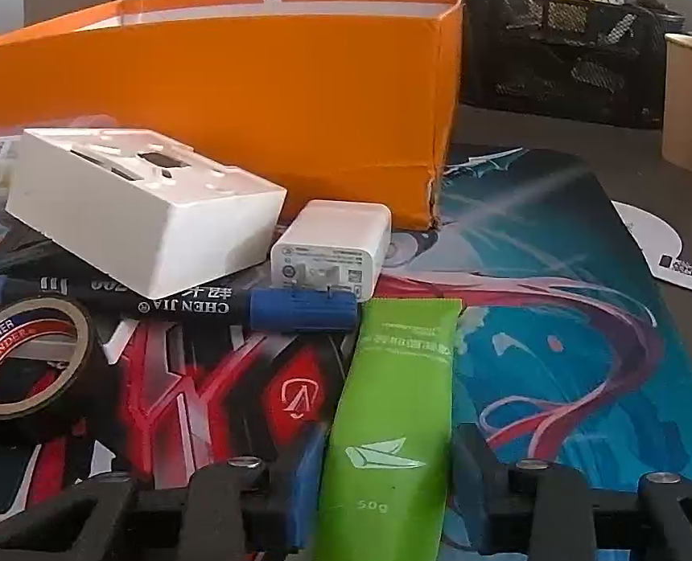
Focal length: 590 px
Prompt: Can you tell how far the green tube at (391, 430) is from the camera? I need it in mm. A rough figure will do.
Response: roughly 127 mm

Prompt: In terms of distance from the camera, does the surface at (630, 518) exceed the surface at (72, 79)?
Response: no

Prompt: Identify the one closer to the camera: the surface at (598, 10) or the surface at (254, 275).
Response: the surface at (254, 275)

Prompt: is the surface at (199, 67) nearer to camera compared to the surface at (230, 387)
Response: no

Prompt: Is the gap between the camera and the surface at (662, 460) smaller than 100 mm?
Response: no

Prompt: How much distance lies between the green tube at (391, 430) and the surface at (630, 518), point to point? I need it in mm. A rough figure will do.
Response: roughly 58 mm

Prompt: Distance, the surface at (254, 275) to the surface at (598, 10)? I need it in mm. A rough figure will do.
Response: roughly 379 mm

